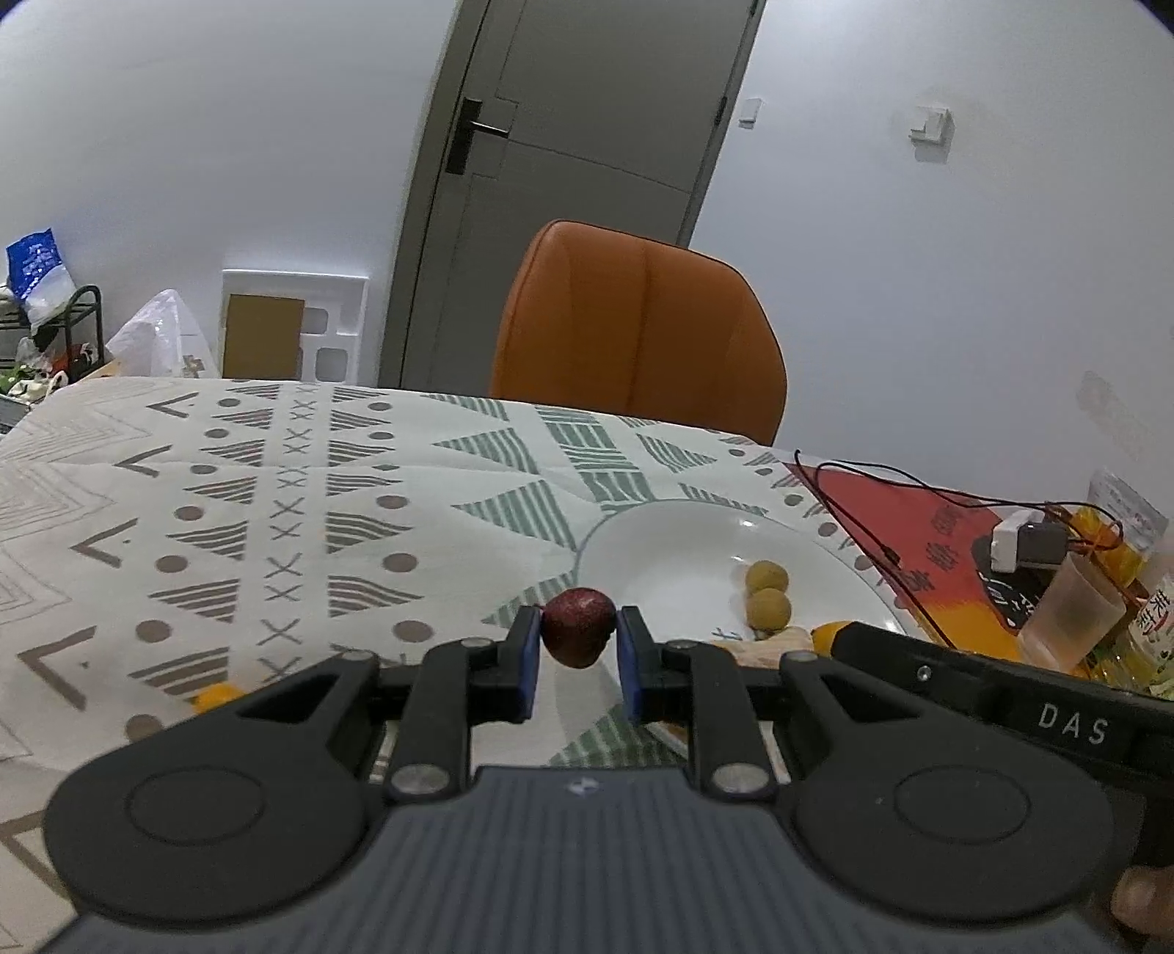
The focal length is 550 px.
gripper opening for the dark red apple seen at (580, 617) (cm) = 2
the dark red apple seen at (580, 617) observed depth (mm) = 137
